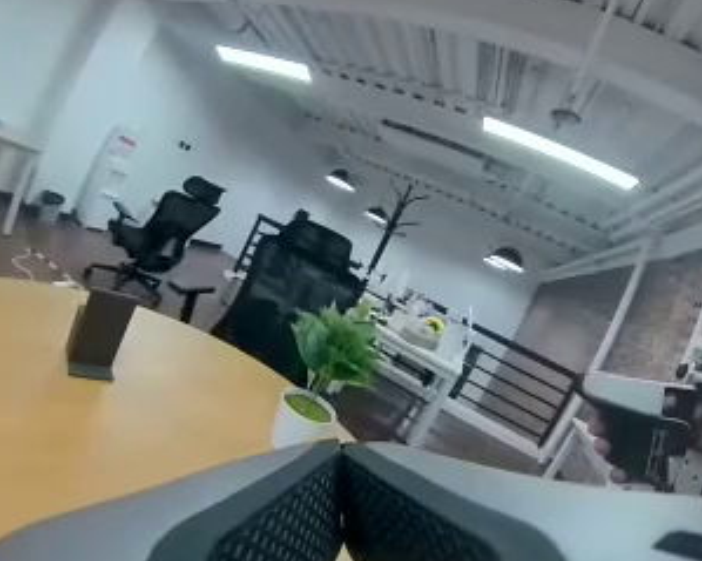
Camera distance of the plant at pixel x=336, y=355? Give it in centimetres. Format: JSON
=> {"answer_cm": 59.8}
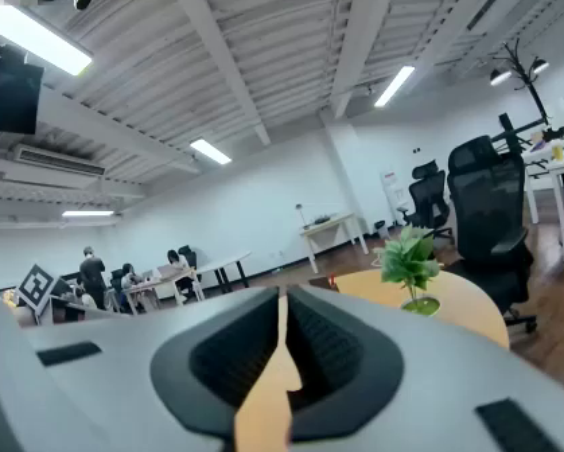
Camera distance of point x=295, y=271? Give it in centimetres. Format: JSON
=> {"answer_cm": 405.5}
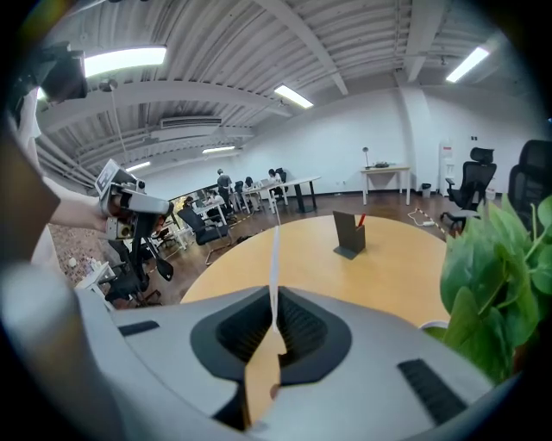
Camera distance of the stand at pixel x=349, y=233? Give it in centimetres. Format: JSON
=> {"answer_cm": 38.2}
